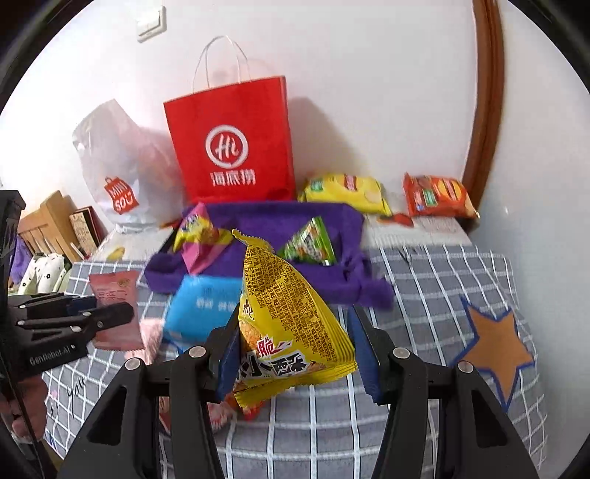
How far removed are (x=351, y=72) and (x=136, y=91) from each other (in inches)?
20.64

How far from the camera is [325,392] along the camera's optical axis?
0.699ft

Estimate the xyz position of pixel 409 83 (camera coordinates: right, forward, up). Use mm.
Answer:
(243, 356, 370)

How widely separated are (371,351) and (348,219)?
0.344 metres

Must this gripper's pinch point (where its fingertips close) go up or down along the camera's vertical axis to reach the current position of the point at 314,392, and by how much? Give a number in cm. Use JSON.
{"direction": "down", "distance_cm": 11.8}

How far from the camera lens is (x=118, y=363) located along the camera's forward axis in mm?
221

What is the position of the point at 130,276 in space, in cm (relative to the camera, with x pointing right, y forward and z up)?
(-14.6, 15.7, -2.3)

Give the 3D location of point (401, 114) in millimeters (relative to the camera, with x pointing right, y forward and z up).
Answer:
(231, 410, 309)

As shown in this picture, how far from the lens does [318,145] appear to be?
18.79 inches

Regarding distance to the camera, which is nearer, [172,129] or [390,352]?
[390,352]

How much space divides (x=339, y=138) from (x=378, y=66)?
20.1cm

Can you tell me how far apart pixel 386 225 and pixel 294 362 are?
0.394 metres

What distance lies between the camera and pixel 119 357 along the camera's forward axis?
9.00 inches

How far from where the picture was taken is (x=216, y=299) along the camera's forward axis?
0.241 metres

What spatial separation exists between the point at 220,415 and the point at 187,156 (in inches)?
17.09

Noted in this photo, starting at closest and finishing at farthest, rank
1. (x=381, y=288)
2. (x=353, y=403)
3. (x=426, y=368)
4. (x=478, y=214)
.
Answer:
(x=426, y=368) < (x=353, y=403) < (x=381, y=288) < (x=478, y=214)

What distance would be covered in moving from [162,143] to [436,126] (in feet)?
2.213

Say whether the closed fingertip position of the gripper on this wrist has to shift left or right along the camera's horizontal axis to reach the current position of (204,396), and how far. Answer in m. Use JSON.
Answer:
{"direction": "left", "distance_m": 0.032}

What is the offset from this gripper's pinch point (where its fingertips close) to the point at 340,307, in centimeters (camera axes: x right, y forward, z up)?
(5.4, 16.6, -4.0)

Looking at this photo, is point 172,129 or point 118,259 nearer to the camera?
point 172,129

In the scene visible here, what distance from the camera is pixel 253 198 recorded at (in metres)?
0.440

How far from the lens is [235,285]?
0.255 m

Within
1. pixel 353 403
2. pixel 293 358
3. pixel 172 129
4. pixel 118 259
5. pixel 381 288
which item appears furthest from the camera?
pixel 118 259

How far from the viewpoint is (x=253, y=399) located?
0.317ft

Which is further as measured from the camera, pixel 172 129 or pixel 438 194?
pixel 438 194

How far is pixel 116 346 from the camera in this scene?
140mm

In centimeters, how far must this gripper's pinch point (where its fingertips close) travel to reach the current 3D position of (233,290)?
14.3
